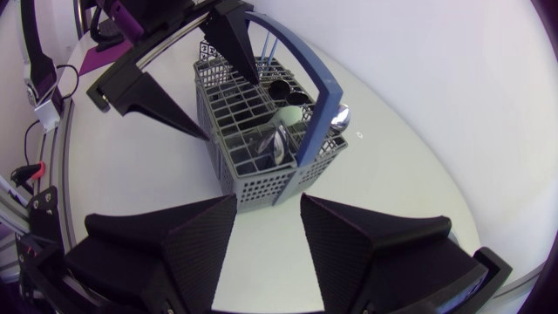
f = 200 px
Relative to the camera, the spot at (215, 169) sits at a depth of 29.2 centimeters.
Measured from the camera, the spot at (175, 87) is 41.1 centimeters away.
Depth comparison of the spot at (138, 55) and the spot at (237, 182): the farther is the spot at (237, 182).
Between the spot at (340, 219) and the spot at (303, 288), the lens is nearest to the spot at (340, 219).
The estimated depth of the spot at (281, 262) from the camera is 24.1 centimeters.
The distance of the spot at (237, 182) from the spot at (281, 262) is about 14.8 centimeters.
